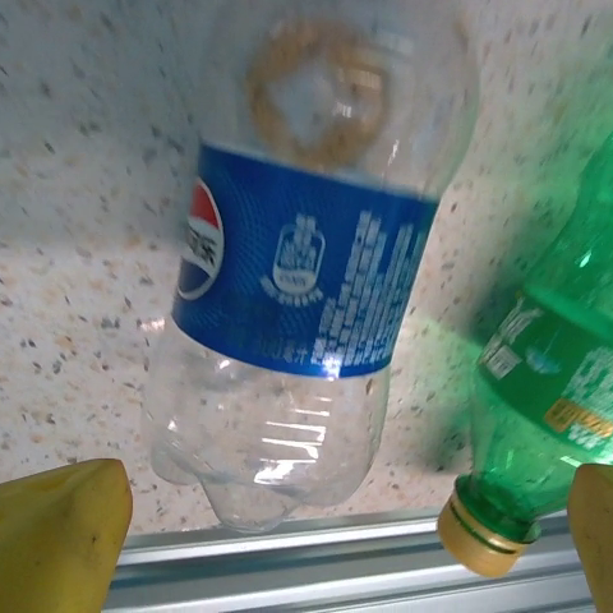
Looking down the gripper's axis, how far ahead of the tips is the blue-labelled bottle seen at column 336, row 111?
approx. 3.3 in

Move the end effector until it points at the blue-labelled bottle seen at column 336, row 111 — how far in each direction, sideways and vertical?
left by 0.2 in and up by 2.3 in

